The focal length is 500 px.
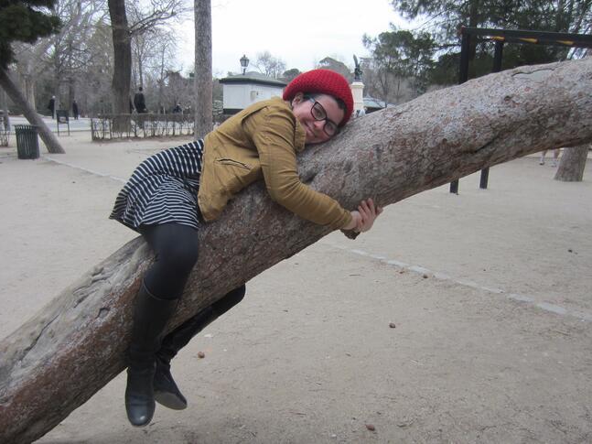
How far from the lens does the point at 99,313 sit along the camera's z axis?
1902mm

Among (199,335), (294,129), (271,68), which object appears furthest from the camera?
(271,68)

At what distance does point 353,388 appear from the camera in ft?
9.54

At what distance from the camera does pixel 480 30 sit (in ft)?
24.1

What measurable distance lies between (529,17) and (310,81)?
647 inches

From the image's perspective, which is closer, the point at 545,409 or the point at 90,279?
the point at 90,279

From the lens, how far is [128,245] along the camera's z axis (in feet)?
6.71

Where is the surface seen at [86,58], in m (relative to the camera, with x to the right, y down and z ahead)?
(-16.98, -13.26, 40.05)

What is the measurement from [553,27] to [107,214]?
14.7m

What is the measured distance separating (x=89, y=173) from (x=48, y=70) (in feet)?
123

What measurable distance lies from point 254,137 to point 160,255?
56cm

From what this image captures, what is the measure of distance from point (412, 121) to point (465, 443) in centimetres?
155

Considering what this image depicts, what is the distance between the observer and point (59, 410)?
78.3 inches

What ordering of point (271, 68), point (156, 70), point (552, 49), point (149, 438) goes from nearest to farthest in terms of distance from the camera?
point (149, 438), point (552, 49), point (156, 70), point (271, 68)

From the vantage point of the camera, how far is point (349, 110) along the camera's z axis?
2.05 metres

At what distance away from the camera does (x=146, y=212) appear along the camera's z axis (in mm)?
1846

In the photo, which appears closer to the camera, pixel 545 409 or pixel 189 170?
pixel 189 170

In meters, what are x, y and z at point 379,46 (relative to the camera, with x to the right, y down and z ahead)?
(4.32, -9.15, 26.08)

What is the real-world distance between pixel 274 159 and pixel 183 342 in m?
1.06

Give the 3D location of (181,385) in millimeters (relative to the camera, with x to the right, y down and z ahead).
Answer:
(-685, 979, 2970)

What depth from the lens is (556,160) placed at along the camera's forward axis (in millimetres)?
15536

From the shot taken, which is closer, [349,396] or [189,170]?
[189,170]

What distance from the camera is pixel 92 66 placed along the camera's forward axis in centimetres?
4458
